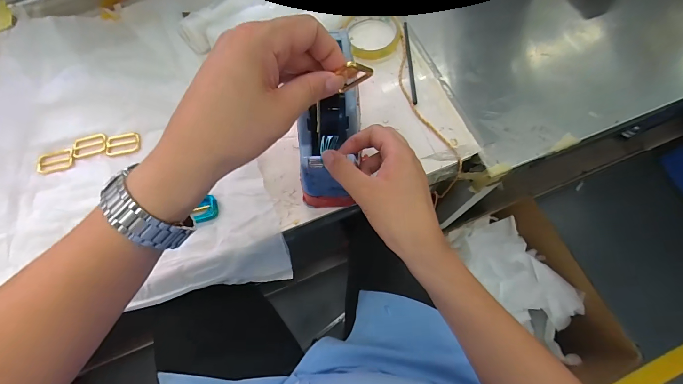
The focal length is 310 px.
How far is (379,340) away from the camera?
440mm

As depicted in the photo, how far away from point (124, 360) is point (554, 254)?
4.488 feet

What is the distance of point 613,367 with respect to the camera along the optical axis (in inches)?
28.34

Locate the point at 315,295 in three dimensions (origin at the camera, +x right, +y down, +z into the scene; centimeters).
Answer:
(-9.0, 35.4, 107.6)

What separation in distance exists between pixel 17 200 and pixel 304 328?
85.1cm

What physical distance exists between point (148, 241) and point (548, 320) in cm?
92.5

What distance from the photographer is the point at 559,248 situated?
2.605 ft

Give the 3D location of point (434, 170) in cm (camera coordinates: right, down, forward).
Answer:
(12.5, -2.9, 42.1)

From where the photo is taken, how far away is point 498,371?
288mm

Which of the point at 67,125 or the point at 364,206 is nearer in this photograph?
the point at 364,206

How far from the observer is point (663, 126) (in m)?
1.034

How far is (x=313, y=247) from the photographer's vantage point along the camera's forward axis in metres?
0.873

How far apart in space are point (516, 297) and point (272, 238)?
70.3 cm

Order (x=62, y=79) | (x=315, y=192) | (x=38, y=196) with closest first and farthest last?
(x=315, y=192)
(x=38, y=196)
(x=62, y=79)

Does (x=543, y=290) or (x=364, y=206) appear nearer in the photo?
(x=364, y=206)

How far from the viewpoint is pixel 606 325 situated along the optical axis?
28.25 inches

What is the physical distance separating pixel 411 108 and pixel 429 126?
0.039 meters

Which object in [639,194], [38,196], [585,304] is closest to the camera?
[38,196]

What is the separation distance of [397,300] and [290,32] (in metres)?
0.394

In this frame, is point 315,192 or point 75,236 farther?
point 315,192

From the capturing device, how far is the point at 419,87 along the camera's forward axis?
0.459 meters

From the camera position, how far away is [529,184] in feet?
3.417

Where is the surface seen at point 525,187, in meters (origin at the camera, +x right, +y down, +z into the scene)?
(0.620, -0.017, 1.056)
